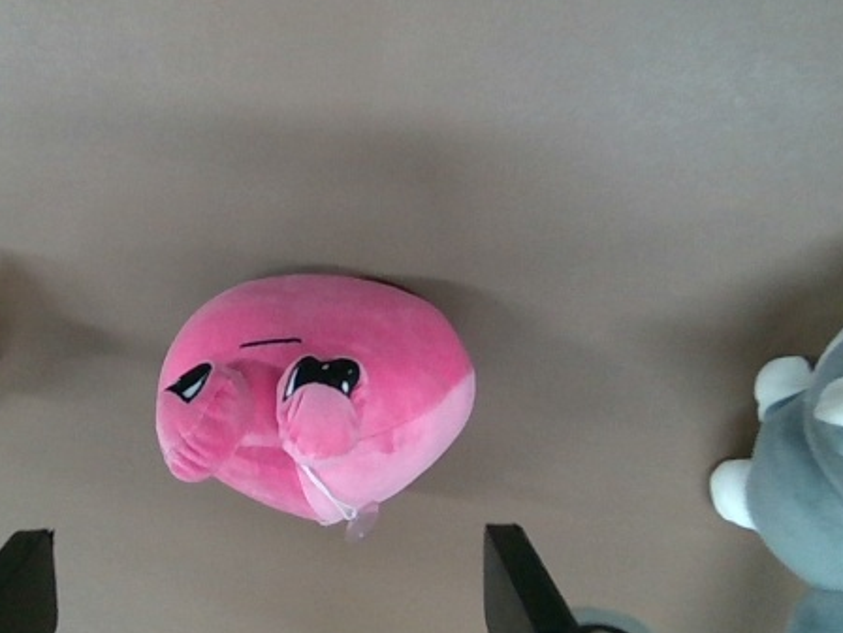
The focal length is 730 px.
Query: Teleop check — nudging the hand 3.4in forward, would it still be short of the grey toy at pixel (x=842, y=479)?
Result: yes
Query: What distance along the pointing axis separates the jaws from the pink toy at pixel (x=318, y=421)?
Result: about 15.1cm
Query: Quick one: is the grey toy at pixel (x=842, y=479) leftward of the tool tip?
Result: no
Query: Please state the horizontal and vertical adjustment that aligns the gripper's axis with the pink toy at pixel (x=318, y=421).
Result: 1.2cm to the right; 2.1cm down
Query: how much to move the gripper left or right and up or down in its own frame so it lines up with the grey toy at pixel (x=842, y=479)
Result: 24.7cm to the right; 5.1cm down
